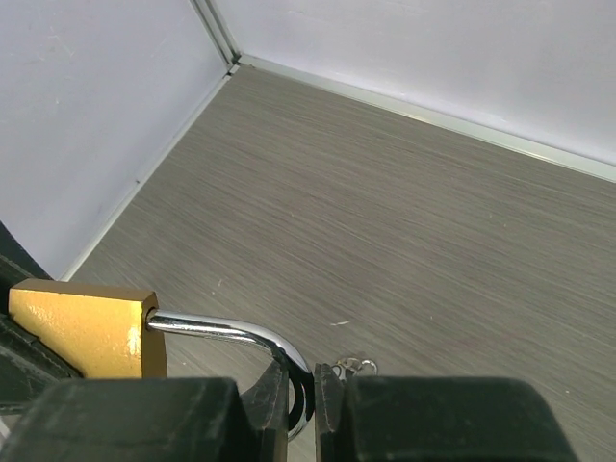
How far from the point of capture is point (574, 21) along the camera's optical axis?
35.0 cm

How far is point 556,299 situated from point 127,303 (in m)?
0.445

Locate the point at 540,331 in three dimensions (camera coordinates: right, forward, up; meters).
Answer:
(0.256, 0.414, -0.112)

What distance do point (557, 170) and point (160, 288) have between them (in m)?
0.532

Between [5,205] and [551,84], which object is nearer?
[551,84]

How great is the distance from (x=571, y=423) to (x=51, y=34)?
2.621 ft

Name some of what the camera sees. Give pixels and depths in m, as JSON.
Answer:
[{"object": "silver shackle", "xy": [221, 332], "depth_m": 0.132}]

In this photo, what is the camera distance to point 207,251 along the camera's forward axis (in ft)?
1.719

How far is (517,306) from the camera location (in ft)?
1.389

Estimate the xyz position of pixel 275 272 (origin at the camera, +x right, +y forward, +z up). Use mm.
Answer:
(-44, 496, -56)

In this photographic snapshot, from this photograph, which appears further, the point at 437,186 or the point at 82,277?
the point at 82,277

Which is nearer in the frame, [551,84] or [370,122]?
[551,84]

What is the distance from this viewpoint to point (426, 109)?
49.3 cm

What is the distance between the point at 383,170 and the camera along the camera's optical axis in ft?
1.580

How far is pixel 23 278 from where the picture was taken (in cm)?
13.2

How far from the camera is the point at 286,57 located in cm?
62.1

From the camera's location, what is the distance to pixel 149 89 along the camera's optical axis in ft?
2.046

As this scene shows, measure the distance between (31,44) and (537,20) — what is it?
24.09 inches
